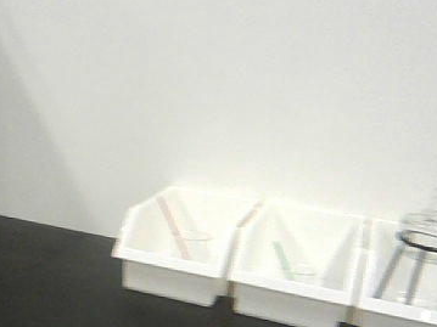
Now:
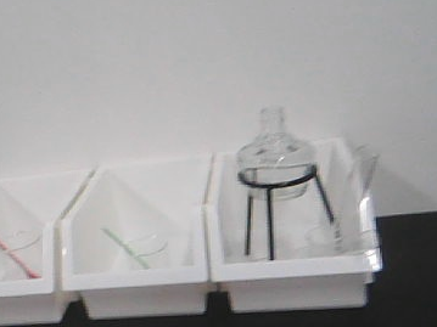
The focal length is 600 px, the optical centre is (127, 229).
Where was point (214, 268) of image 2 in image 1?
[360, 296]
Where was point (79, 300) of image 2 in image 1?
[227, 296]
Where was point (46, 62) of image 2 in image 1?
[253, 107]
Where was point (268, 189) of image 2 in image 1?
[421, 250]
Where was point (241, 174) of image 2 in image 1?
[401, 233]
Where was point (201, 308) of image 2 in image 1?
out of view
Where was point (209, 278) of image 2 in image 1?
[353, 304]
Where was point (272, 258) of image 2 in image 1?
[408, 303]
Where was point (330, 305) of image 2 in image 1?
out of view
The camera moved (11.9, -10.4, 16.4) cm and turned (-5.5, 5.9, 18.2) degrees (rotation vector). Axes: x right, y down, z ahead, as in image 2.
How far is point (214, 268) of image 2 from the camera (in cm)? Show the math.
Match in image 1: (360, 296)
Lens distortion: small
Corrected for the turn = (360, 296) rotated by (5.5, -5.9, -18.2) degrees = (292, 174)
Disparity in y = 174 - 268 = -94 px
Pixels from centre = 174 - 229 = -55 px
Depth = (focal length * move down - pixels from centre * move ahead) / disparity = (600 * (-10.4) - (-55) * 16.4) / (-94) = (-6240 - (-902)) / (-94) = -5338 / (-94) = 56.8 cm
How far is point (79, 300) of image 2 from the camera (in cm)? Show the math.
Match in image 1: (227, 296)
Lens distortion: small
Corrected for the turn = (227, 296) rotated by (5.5, -5.9, -18.2) degrees = (172, 214)
Disparity in x = 172 - 79 = 93 px
Pixels from centre = 172 - 127 = 45 px
Depth = (focal length * move right - pixels from centre * move ahead) / disparity = (600 * 11.9 - 45 * 16.4) / 93 = (7140 - 738) / 93 = 6402 / 93 = 68.8 cm
